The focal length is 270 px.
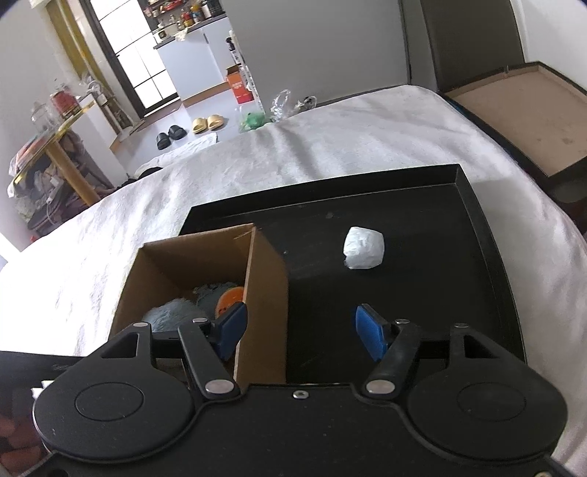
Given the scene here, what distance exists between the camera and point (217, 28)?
5.485ft

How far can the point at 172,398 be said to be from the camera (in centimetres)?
4.9

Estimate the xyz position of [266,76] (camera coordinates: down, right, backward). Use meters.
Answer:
(-0.835, -0.172, -1.187)

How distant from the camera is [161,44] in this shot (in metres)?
1.664

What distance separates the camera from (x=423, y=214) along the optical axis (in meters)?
0.305

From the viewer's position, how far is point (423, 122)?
0.416 meters

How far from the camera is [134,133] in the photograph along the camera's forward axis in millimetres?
2269

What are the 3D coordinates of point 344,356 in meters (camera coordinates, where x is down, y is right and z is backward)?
(0.104, 0.039, -0.232)

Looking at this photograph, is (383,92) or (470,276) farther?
(383,92)

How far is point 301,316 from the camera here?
0.269 metres

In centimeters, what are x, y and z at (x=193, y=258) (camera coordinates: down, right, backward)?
(1.8, -11.4, -27.4)

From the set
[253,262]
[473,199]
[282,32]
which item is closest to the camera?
[253,262]

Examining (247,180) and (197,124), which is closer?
(247,180)

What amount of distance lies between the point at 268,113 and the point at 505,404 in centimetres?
147.3

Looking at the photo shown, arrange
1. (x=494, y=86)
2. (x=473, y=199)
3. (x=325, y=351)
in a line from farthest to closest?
(x=494, y=86), (x=473, y=199), (x=325, y=351)

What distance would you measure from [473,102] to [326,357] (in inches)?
22.12

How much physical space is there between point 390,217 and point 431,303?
119mm

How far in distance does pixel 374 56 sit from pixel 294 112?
55.6 centimetres

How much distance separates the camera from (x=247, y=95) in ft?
5.696

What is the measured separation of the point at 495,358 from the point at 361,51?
1.532 m

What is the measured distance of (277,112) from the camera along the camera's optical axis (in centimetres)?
125.2

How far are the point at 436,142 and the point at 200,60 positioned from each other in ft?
7.716

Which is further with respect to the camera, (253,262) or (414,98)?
(414,98)
